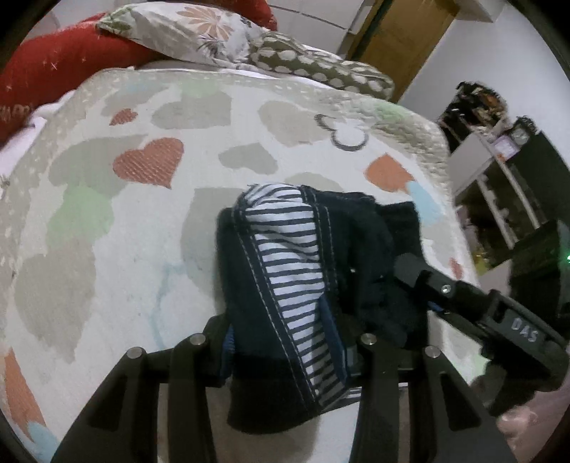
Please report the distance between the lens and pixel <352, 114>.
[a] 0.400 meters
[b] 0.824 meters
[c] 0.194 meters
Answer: [a] 0.400 meters
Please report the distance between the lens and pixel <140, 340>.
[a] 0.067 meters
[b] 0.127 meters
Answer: [b] 0.127 meters
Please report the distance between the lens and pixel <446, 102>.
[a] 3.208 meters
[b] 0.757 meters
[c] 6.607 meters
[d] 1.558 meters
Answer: [d] 1.558 meters
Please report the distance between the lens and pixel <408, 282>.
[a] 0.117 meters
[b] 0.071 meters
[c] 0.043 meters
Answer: [a] 0.117 meters
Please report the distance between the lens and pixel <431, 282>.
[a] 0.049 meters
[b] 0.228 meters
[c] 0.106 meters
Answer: [c] 0.106 meters
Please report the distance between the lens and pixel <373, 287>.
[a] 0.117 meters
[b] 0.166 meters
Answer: [a] 0.117 meters
